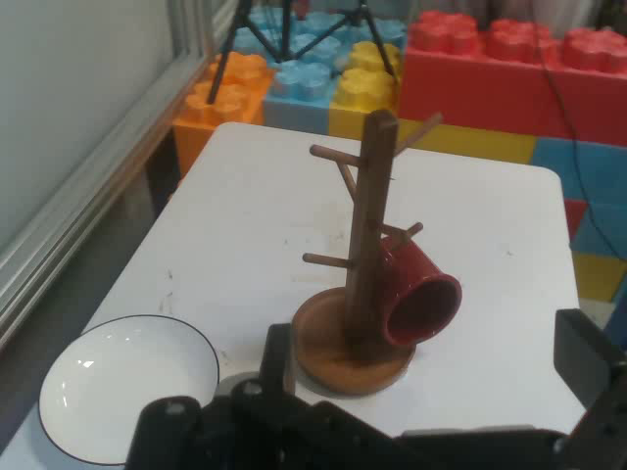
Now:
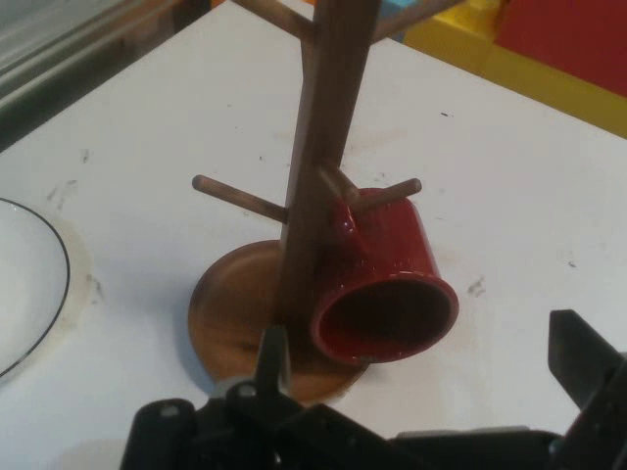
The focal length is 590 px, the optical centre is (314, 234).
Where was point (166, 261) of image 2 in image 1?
[257, 326]
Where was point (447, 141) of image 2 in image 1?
[400, 196]
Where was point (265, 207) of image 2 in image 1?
[341, 262]
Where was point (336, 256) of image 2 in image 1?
[385, 280]
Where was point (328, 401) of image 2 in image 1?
[399, 378]
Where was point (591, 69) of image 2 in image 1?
[470, 118]
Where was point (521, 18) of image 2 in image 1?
[411, 96]
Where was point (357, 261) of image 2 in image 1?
[399, 279]
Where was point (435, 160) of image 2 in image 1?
[398, 211]
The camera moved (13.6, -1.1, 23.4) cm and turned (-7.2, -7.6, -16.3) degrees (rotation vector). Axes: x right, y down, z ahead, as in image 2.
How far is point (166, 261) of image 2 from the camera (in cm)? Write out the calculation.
In image 1: (257, 326)
Lens distortion: small
Without the rotation = (257, 326) rotated by (7.2, 7.6, 16.3) degrees = (322, 243)
Parallax in x = 322 − 166 = 156 px
Pixels from centre = 322 − 314 = 8 px
Depth = (focal length × move right − pixels from centre × move ahead) ÷ parallax = (590 × 13.6 − 8 × 23.4) ÷ 156 = (8024 − 187.2) ÷ 156 = 7836.8 ÷ 156 = 50.2 cm
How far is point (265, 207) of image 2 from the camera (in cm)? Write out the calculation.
In image 1: (341, 262)
Lens distortion: small
Without the rotation = (341, 262) rotated by (7.2, 7.6, 16.3) degrees = (421, 206)
Parallax in x = 421 − 265 = 156 px
Pixels from centre = 421 − 314 = 107 px
Depth = (focal length × move right − pixels from centre × move ahead) ÷ parallax = (590 × 13.6 − 107 × 23.4) ÷ 156 = (8024 − 2503.8) ÷ 156 = 5520.2 ÷ 156 = 35.4 cm
